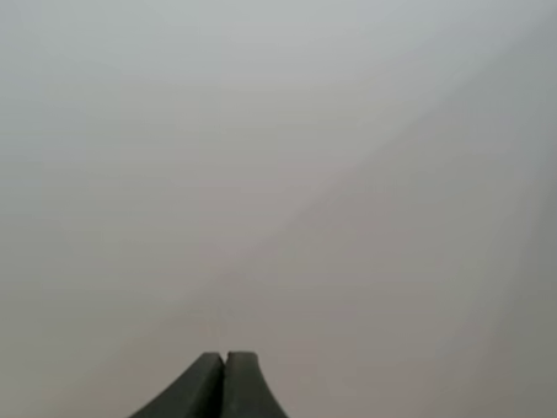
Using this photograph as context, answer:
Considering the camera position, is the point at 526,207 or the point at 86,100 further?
the point at 526,207

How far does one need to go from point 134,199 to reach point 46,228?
0.098 metres

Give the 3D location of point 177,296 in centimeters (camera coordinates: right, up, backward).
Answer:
(-11.0, -9.6, -51.5)

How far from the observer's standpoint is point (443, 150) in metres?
0.519

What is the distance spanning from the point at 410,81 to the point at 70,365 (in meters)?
0.481

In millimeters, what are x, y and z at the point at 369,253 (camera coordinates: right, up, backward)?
(100, -50, -523)

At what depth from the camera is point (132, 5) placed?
19.16 inches

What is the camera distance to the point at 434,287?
0.531 metres

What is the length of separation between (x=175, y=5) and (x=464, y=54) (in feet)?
0.994

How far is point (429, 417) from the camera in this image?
545 millimetres

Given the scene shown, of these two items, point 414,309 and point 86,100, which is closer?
point 86,100

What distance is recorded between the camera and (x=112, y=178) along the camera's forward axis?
19.69 inches

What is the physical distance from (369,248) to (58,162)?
0.341 meters

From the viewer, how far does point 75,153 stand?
0.496 meters

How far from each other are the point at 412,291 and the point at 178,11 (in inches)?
15.17

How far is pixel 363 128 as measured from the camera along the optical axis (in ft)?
1.681

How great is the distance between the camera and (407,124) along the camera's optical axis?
51.5cm

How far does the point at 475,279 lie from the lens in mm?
533

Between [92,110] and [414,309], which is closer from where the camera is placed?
[92,110]

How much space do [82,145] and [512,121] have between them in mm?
457

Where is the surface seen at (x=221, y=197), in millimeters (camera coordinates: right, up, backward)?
(-60, 12, -509)
